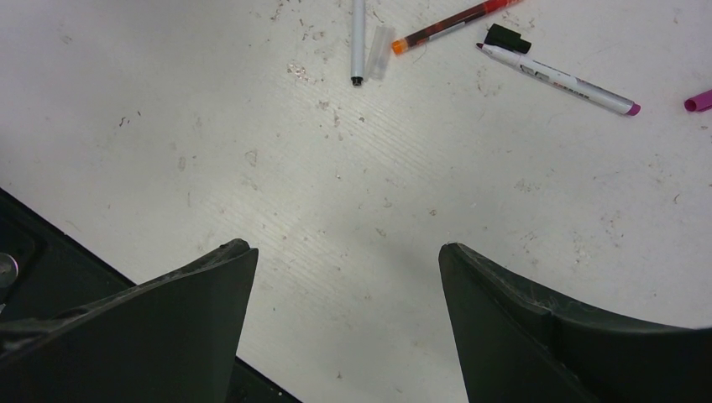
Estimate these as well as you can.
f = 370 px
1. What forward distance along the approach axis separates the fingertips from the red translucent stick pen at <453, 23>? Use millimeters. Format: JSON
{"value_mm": 205}
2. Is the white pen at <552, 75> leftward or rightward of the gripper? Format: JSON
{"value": "right"}
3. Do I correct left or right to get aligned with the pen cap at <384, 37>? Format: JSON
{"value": "right"}
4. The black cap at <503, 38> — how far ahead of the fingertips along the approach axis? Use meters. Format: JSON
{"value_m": 0.192}
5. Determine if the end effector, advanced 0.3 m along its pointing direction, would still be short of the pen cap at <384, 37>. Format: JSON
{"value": false}
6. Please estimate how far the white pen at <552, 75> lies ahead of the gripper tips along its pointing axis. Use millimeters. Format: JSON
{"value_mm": 170}
